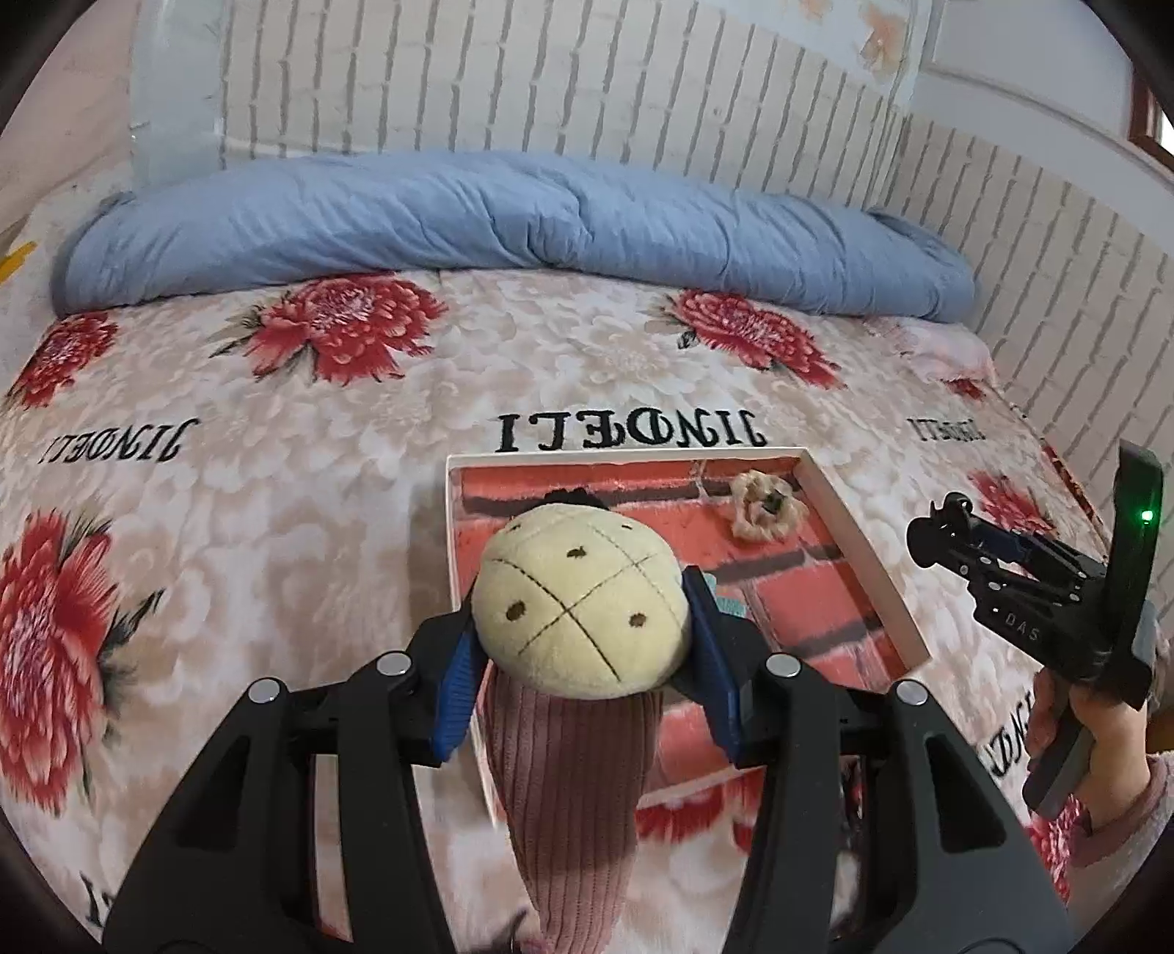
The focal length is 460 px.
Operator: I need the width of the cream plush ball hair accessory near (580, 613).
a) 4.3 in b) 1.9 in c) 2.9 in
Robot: b)
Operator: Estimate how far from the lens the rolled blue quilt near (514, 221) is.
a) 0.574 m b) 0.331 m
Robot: a)
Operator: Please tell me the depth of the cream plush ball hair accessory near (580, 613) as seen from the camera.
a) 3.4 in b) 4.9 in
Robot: a)
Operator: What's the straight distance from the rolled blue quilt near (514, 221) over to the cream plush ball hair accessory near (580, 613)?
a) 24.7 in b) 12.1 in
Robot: a)
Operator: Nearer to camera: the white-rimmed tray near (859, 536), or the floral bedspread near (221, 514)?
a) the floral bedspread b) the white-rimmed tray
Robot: a)
